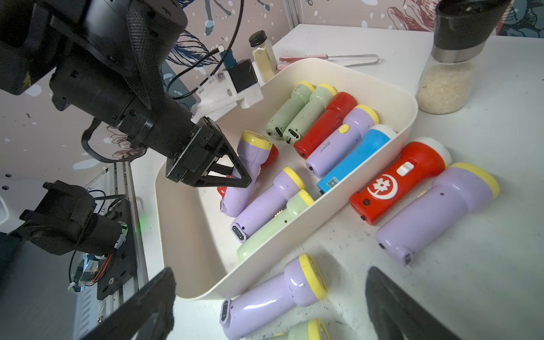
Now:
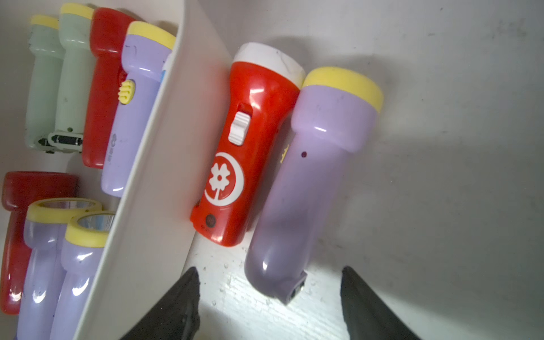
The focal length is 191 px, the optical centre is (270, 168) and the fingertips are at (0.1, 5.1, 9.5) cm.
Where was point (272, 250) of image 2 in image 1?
[404, 229]
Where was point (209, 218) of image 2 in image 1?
[366, 200]
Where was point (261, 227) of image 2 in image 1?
[399, 217]
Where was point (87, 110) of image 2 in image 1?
[312, 126]
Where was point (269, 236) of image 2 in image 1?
[405, 223]
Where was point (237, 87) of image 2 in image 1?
[412, 151]
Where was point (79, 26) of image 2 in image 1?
[326, 93]
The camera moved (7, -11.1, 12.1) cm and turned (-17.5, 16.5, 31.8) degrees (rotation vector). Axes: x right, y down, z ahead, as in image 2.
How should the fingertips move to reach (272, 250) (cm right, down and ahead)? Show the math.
In image 1: (404, 229)
Lens distortion: small
Without the rotation = (404, 229) rotated by (17.5, -16.5, -31.8) degrees = (331, 113)
Parallax in y = 113 - 250 = -137 px
Pixels from centre = 113 - 168 = -55 px
Depth = (focal length · move down - pixels from centre · move ahead) / parallax = (191 · (-11.1) - (-55) · 12.1) / (-137) = (-2120.1 - (-665.5)) / (-137) = -1454.6 / (-137) = 10.6 cm
Right of the camera ≈ 0.2 cm
Down from the camera ≈ 4.3 cm
Offset = (right, down, depth) - fingertips = (0.2, 4.3, 10.6) - (0.1, 5.1, 9.5) = (0.1, -0.8, 1.1) cm
Between the fingers? maybe
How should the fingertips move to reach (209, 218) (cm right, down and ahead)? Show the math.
In image 1: (366, 200)
Lens distortion: small
Without the rotation = (366, 200) rotated by (17.5, -16.5, -31.8) degrees = (295, 106)
Parallax in y = 106 - 218 = -112 px
Pixels from centre = 106 - 168 = -62 px
Depth = (focal length · move down - pixels from centre · move ahead) / parallax = (191 · (-11.1) - (-62) · 12.1) / (-112) = (-2120.1 - (-750.2)) / (-112) = -1369.9 / (-112) = 12.2 cm
Right of the camera ≈ -3.9 cm
Down from the camera ≈ 3.0 cm
Offset = (right, down, depth) - fingertips = (-3.9, 3.0, 12.2) - (0.1, 5.1, 9.5) = (-4.0, -2.1, 2.7) cm
Between the fingers? no
